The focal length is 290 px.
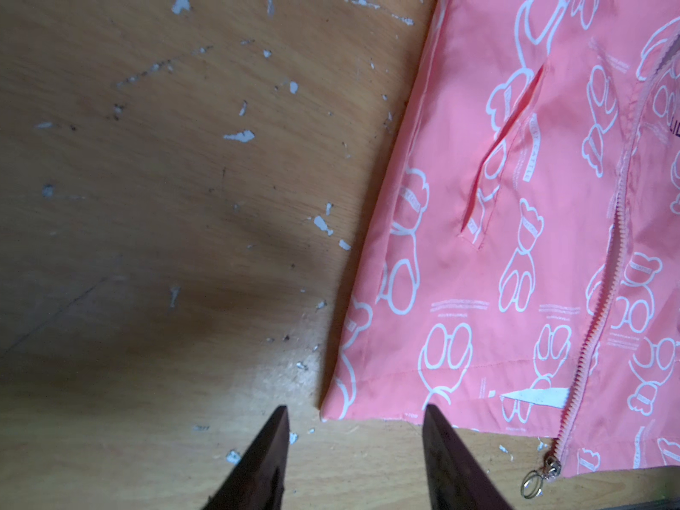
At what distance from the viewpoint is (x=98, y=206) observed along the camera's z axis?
0.106 meters

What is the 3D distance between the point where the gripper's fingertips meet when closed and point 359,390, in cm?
5.1

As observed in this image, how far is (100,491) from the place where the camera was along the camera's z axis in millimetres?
115

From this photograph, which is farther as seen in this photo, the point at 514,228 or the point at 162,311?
the point at 514,228

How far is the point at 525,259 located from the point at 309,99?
0.507 ft

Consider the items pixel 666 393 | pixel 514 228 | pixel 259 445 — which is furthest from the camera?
pixel 666 393

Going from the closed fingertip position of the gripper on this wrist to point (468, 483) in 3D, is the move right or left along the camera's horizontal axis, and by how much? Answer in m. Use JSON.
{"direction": "right", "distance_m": 0.028}

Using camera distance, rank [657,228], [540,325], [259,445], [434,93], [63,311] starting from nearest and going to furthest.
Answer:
1. [259,445]
2. [63,311]
3. [434,93]
4. [540,325]
5. [657,228]

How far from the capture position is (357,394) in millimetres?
143

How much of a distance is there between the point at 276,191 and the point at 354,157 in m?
0.041

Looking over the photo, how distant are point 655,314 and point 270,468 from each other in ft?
1.084

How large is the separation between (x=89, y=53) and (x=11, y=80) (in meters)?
0.024

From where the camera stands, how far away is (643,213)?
223 mm

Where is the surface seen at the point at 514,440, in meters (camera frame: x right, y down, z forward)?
(0.128, 0.128, 0.208)

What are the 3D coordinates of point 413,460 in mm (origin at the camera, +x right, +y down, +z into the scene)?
(44, 115, 170)

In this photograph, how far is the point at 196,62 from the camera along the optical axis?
113 mm

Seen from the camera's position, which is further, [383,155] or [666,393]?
[666,393]

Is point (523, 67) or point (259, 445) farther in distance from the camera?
point (523, 67)

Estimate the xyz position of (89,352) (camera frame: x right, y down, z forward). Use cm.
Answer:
(-9.4, 3.4, 10.8)

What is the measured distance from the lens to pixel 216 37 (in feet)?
0.375

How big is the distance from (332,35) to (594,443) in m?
0.349

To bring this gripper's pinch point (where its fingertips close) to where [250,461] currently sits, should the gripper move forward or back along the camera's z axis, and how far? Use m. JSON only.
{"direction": "back", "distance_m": 0.025}

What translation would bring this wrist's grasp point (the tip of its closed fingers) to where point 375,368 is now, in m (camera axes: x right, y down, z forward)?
(0.017, 0.004, 0.051)

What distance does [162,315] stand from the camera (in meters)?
0.116

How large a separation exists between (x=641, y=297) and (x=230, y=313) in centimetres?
31.3

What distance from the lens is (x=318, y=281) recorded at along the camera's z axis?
13.7 cm

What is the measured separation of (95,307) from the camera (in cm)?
10.8
